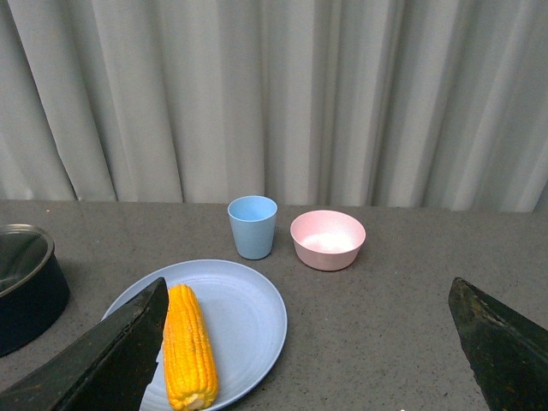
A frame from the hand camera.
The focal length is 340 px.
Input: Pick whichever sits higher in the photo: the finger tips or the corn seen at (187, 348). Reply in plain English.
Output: In the photo, the finger tips appear higher than the corn seen at (187, 348).
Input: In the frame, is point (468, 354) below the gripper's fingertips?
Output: Yes.
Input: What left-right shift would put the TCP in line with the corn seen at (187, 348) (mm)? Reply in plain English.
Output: The left/right displacement of the corn seen at (187, 348) relative to the tool tip is 98 mm left.
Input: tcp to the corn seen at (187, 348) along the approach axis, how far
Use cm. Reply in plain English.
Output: The forward distance from the fingertips along the tool axis to the corn seen at (187, 348) is 15.7 cm.
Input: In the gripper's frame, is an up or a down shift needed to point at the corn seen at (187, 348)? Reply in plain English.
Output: To aim directly at the corn seen at (187, 348), the end effector must shift, in its own frame, down.
